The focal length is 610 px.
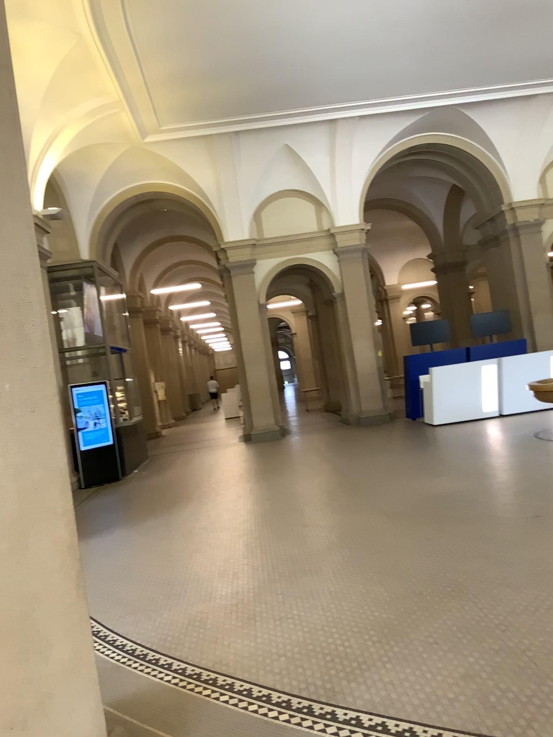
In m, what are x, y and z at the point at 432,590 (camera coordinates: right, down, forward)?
(0.96, 1.40, 3.84)

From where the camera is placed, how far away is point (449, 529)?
4.89 meters

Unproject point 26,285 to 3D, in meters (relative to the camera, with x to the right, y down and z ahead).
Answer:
(-0.86, -0.28, 2.09)

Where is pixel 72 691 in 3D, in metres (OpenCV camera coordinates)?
(-0.69, 1.09, 2.06)

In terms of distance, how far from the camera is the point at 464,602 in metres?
3.61

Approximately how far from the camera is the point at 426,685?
2.79 metres

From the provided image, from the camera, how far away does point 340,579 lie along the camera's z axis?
4.25m

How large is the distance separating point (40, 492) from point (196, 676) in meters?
1.69

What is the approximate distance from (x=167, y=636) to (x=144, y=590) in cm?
94

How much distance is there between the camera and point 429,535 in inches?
190

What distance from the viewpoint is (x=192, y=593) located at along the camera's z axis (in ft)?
14.4

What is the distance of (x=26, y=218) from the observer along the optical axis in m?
2.14

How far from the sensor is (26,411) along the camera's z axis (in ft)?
6.66

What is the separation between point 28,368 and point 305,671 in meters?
2.07

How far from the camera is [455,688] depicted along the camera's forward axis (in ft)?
8.96
